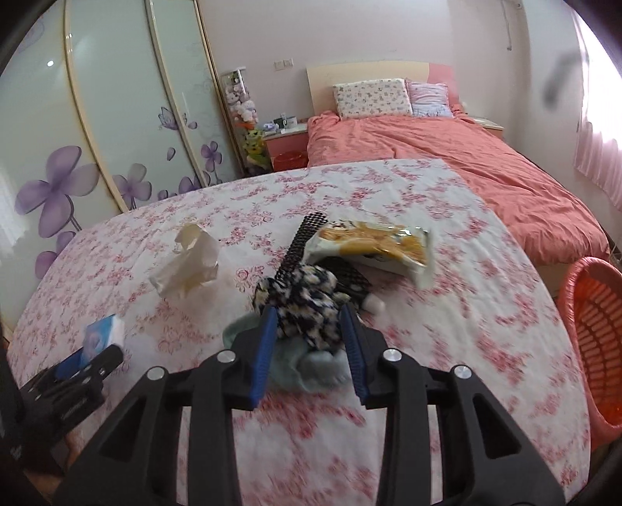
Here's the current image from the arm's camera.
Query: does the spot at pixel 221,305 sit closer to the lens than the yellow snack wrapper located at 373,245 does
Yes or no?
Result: No
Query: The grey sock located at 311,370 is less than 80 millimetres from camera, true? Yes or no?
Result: No
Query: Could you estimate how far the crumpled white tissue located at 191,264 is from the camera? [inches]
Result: About 7.0 inches
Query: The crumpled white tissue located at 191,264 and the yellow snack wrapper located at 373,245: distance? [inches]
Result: About 5.9 inches
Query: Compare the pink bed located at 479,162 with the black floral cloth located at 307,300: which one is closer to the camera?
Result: The black floral cloth
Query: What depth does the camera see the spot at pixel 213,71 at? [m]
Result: About 1.706 metres
